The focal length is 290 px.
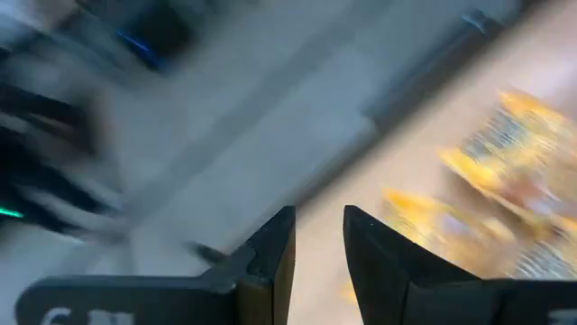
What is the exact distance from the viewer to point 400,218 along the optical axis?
31.6 centimetres

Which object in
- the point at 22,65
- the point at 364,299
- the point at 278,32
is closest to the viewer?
the point at 364,299

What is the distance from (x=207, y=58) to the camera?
2219 mm

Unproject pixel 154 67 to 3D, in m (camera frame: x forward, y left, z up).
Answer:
(2.389, 1.125, 0.808)

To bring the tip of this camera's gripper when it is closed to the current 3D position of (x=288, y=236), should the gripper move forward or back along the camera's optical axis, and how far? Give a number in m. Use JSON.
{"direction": "back", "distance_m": 0.031}

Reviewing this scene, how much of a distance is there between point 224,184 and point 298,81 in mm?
734

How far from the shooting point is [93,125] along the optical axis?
8.386ft

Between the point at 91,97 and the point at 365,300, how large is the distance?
134.23 inches

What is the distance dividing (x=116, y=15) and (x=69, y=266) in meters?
1.739

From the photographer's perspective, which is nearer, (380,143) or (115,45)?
(380,143)

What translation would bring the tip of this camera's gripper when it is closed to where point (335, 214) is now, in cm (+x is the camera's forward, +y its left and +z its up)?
(27.4, -4.9, -4.5)

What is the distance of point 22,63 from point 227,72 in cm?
196.3

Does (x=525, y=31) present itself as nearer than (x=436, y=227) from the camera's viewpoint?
No

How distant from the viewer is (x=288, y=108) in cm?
166.3

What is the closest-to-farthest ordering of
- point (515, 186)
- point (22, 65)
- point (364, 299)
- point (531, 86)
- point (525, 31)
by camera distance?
point (364, 299), point (515, 186), point (531, 86), point (525, 31), point (22, 65)

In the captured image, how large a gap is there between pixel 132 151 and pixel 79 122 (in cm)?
103.1

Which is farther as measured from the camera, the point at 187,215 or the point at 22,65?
the point at 22,65

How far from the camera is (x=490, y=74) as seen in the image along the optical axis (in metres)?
0.381

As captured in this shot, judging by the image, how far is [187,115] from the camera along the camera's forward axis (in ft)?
6.677

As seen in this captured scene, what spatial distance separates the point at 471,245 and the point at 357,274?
0.248m

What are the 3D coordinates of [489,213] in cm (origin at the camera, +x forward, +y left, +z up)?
(29.5, -20.2, -4.9)

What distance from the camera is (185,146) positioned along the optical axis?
189.6 cm

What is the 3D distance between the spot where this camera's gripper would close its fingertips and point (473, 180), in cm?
26.4

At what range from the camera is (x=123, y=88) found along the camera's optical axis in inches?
101.70

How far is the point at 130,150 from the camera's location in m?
2.149

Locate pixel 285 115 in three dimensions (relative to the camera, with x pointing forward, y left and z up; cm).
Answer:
(165.2, 3.3, 28.4)

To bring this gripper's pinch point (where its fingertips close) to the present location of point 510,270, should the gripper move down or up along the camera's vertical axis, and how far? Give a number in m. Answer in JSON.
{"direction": "down", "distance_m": 0.075}
